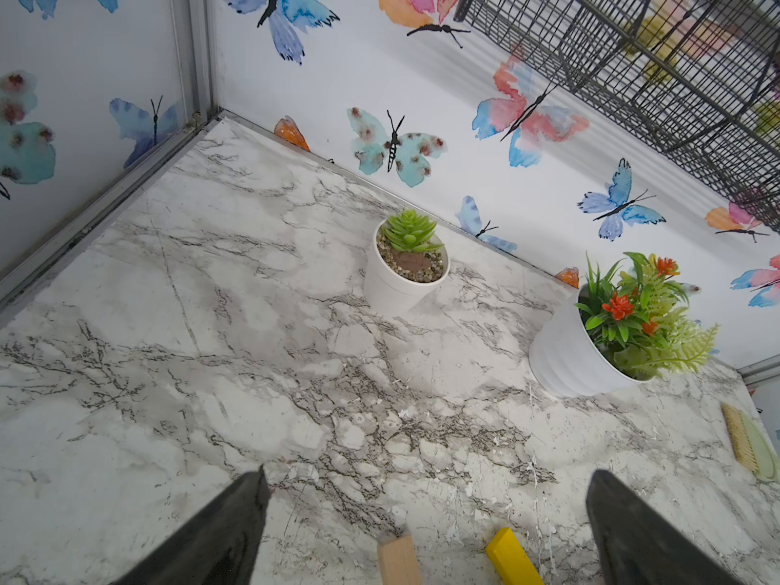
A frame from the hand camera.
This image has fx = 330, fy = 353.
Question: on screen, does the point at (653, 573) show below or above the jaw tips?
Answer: below

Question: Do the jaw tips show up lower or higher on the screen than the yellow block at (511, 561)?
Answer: higher

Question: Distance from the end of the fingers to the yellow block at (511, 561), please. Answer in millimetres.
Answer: about 302 mm

